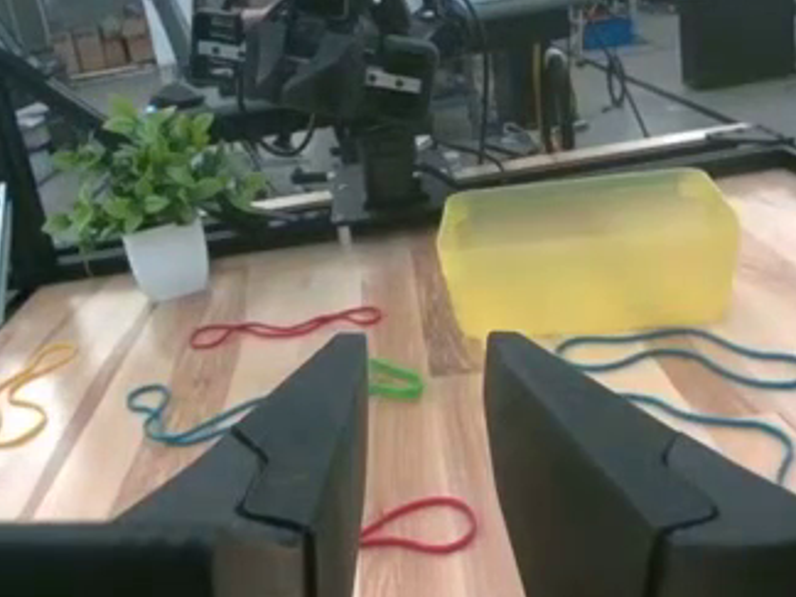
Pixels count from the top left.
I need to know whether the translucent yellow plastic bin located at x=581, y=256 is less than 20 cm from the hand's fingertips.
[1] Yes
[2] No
2

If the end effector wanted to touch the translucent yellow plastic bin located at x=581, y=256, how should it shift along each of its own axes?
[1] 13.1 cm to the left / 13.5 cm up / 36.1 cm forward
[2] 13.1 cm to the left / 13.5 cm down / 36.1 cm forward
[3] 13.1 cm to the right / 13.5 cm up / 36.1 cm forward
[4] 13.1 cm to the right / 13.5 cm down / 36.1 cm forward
4

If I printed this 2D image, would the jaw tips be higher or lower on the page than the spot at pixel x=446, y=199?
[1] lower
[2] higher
1

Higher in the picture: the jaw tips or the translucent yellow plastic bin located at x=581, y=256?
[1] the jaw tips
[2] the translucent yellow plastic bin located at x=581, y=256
2

